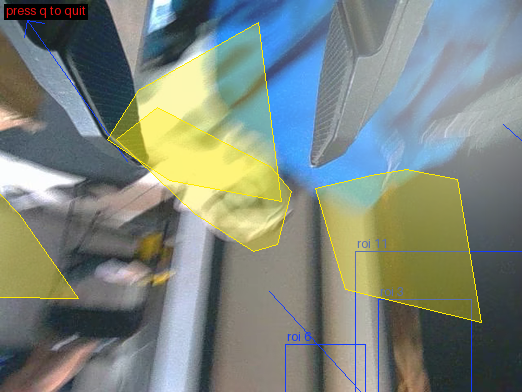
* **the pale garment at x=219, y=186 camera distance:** 273 millimeters
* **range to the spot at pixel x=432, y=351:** 319 millimeters
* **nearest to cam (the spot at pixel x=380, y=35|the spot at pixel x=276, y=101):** the spot at pixel x=380, y=35
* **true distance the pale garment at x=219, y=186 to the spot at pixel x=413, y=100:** 155 millimeters
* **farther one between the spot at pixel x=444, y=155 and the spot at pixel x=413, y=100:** the spot at pixel x=444, y=155
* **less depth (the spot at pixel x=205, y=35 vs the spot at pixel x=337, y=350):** the spot at pixel x=205, y=35
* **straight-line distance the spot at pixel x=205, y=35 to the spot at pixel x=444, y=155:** 264 millimeters
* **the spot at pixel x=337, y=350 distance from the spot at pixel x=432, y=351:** 562 millimeters
